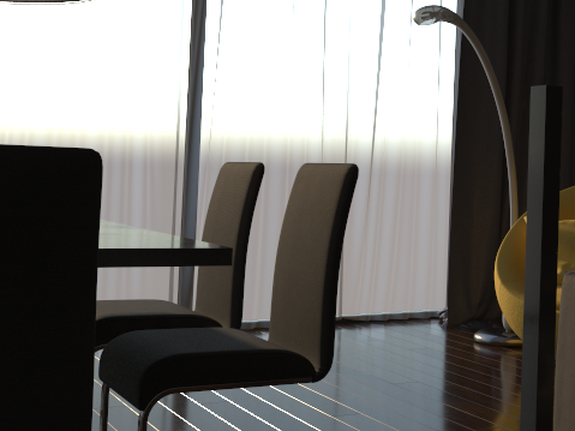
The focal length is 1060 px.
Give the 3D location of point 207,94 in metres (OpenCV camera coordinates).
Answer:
(-0.45, -0.70, 6.18)

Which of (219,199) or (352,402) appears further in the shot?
(352,402)

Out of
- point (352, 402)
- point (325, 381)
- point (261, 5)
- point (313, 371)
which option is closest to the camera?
point (313, 371)

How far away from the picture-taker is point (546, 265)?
357cm

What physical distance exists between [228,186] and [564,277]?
117cm

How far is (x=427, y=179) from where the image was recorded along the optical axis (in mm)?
6940

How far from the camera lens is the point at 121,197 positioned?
19.7 feet

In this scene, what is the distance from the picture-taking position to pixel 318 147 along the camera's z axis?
6.53 metres

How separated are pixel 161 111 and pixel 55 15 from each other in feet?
2.48

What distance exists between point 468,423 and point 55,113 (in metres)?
2.89

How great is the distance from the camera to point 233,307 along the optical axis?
11.4 feet

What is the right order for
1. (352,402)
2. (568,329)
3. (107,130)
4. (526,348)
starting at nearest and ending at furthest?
(568,329) → (526,348) → (352,402) → (107,130)

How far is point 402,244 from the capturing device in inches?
272

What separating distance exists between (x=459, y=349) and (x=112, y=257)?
3.73 metres

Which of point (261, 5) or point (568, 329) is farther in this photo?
point (261, 5)

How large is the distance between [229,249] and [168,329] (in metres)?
0.68

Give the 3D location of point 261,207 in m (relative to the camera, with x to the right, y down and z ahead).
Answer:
(-0.15, -0.05, 6.40)

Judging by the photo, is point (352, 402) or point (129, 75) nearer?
point (352, 402)

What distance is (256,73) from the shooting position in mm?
6376

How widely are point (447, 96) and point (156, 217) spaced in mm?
2122

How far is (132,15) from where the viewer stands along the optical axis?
5.99 meters

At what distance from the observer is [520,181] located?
22.8 ft

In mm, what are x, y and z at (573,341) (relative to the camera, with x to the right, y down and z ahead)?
(854, 385, 3129)
